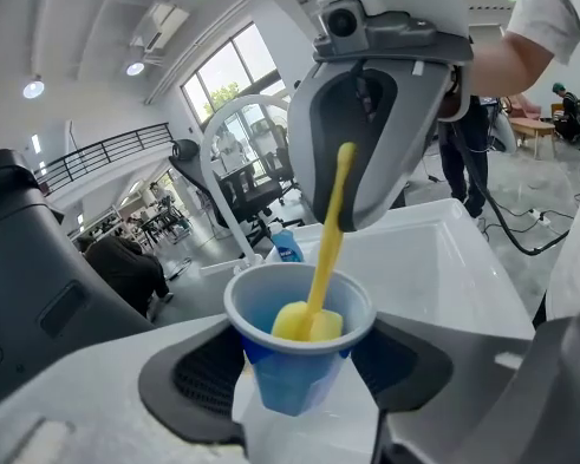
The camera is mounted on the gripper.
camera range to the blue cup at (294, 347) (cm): 6.5
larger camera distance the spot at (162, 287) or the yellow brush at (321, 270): spot at (162, 287)
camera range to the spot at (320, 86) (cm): 9.1
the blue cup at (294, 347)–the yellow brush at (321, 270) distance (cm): 3.6
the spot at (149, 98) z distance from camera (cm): 383.7
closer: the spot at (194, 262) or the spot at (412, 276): spot at (412, 276)
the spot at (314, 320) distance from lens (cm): 7.8
